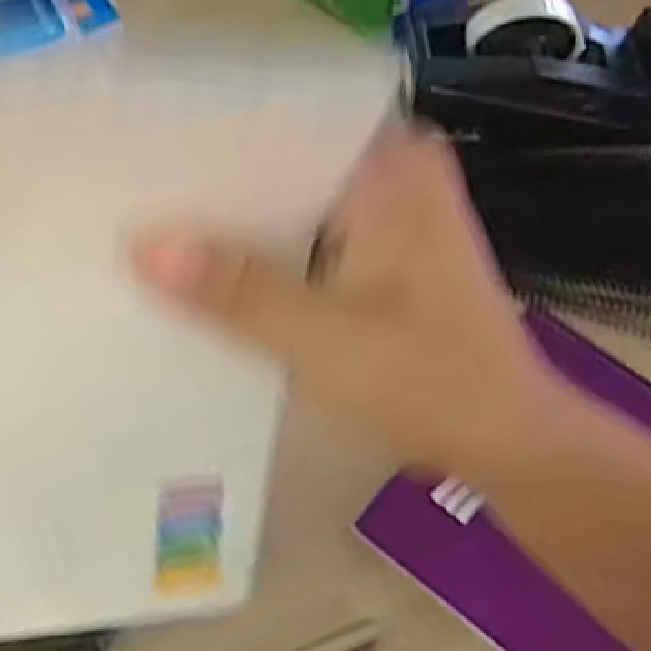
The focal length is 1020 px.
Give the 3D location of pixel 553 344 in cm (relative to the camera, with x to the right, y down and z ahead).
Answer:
(15.9, 1.2, 70.7)

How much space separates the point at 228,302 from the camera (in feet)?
0.75

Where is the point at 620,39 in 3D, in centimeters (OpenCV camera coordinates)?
(23.4, -22.7, 77.4)

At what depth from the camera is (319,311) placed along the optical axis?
228 mm

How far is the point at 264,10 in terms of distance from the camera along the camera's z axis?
0.89 metres

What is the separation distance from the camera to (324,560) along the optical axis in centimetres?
62.2

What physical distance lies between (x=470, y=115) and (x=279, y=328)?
22.46 inches

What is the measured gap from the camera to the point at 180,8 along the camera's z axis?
91.5 cm

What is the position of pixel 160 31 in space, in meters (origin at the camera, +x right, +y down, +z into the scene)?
(-0.153, -0.274, 0.928)

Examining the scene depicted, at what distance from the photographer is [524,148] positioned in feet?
2.51

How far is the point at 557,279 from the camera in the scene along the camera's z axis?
2.519 feet

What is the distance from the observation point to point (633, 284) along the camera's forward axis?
74.3 cm

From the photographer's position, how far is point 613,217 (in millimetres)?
750
